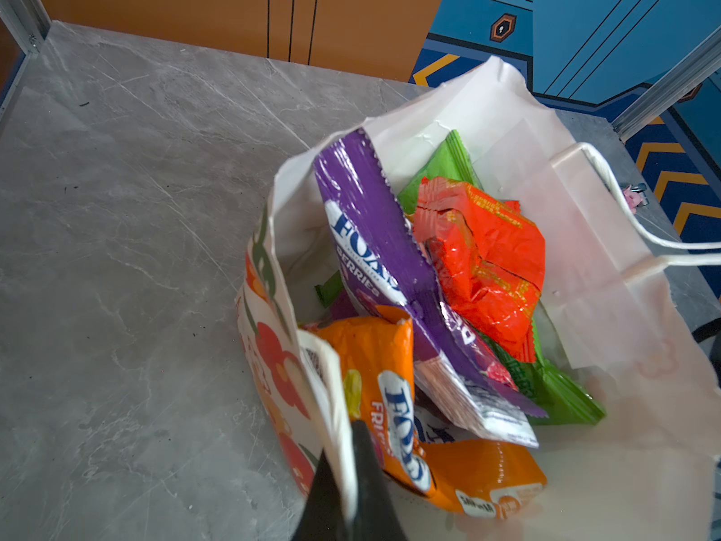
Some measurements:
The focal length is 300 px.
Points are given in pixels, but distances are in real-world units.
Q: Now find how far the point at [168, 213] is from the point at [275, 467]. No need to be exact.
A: The point at [168, 213] lies at a distance from the point at [275, 467] of about 294 millimetres.
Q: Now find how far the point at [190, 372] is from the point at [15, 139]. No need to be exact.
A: The point at [190, 372] lies at a distance from the point at [15, 139] of about 344 millimetres.
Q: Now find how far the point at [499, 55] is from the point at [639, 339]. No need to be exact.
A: The point at [499, 55] lies at a distance from the point at [639, 339] of about 640 millimetres.
